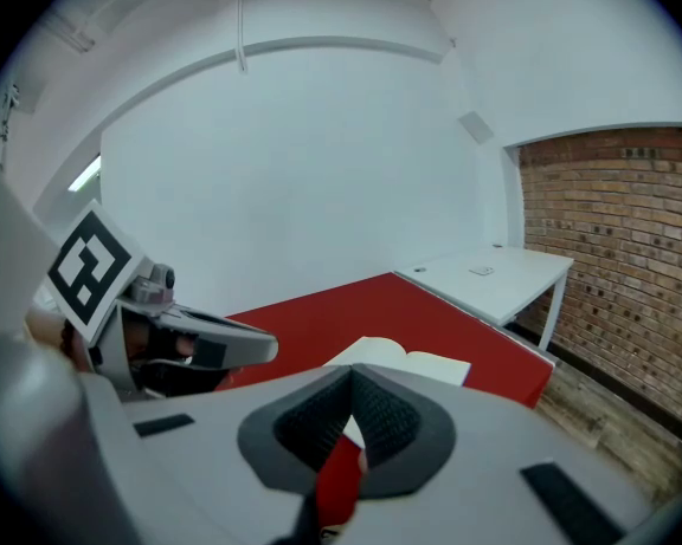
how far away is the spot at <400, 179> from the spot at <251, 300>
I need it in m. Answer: About 1.01 m apart.
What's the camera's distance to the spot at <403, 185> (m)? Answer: It's roughly 0.88 m from the lens.
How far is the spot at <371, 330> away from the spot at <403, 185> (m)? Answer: Close to 0.78 m.
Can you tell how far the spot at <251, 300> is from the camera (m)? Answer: The depth is 0.86 m.
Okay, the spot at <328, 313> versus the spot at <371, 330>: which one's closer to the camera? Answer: Going with the spot at <371, 330>.
